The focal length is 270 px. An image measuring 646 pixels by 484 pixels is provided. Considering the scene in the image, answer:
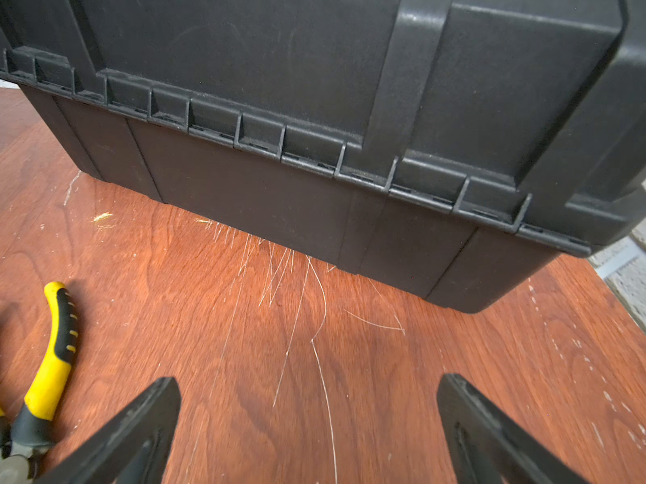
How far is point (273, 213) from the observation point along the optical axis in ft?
0.645

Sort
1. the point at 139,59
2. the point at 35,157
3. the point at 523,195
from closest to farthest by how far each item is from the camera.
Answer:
the point at 523,195
the point at 139,59
the point at 35,157

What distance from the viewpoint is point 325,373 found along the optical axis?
170 mm

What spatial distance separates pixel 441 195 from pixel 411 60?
57 mm

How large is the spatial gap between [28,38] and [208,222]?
5.94 inches

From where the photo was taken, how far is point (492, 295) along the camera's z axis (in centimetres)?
18.1

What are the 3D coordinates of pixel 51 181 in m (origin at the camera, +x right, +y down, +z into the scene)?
(-0.261, -0.054, 0.249)

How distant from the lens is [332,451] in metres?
0.146

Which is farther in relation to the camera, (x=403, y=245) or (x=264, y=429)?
(x=403, y=245)

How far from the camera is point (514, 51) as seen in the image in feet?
0.311

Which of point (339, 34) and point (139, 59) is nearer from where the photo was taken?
point (339, 34)

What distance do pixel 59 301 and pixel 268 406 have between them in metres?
0.148

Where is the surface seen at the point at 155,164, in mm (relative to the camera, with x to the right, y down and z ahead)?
(-130, -56, 204)

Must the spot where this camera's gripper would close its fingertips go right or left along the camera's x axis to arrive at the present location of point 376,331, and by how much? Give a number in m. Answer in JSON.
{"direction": "right", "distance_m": 0.040}

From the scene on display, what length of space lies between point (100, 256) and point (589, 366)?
36.4 cm

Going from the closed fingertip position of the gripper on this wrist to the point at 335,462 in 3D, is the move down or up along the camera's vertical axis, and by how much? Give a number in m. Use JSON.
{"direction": "down", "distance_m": 0.058}

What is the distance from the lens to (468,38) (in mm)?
96

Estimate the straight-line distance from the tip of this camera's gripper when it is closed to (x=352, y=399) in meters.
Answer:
0.079

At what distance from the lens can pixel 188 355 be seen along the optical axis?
0.550ft

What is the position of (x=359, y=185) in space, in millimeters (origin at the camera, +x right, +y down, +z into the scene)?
(19, -27, 140)

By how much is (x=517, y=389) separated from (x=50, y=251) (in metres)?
0.348

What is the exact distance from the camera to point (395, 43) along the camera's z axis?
10.1 centimetres

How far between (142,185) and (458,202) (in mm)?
246

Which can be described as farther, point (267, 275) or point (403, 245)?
point (267, 275)

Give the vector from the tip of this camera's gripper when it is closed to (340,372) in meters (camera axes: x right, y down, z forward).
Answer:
(0.014, 0.026, 0.075)

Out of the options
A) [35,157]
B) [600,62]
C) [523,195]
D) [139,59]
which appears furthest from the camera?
[35,157]

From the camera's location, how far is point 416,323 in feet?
0.642
